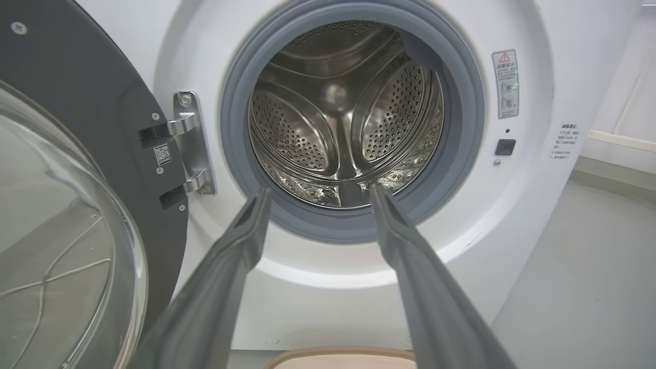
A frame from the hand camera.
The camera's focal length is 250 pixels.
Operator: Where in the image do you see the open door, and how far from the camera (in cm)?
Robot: (x=62, y=214), 20 cm
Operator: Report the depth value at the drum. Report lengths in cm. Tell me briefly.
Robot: It's about 69 cm away.
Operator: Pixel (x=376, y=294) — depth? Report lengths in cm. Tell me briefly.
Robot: 45 cm or so.
